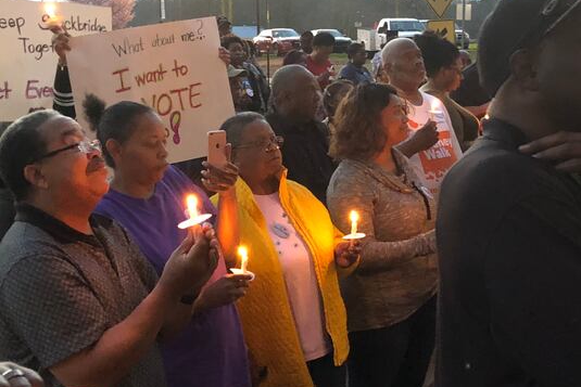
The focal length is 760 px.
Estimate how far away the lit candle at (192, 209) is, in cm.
240.8
